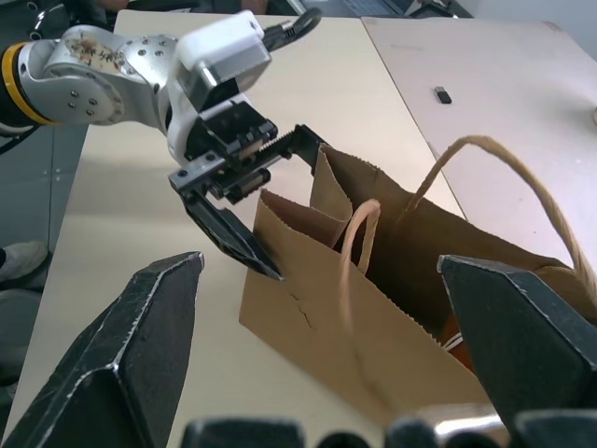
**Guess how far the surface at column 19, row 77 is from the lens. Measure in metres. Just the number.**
0.252

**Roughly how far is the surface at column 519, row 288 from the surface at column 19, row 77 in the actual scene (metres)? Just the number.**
0.316

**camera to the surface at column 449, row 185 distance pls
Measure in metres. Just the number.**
0.407

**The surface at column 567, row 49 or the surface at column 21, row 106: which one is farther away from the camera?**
surface at column 567, row 49

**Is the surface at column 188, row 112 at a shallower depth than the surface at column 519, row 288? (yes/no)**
no

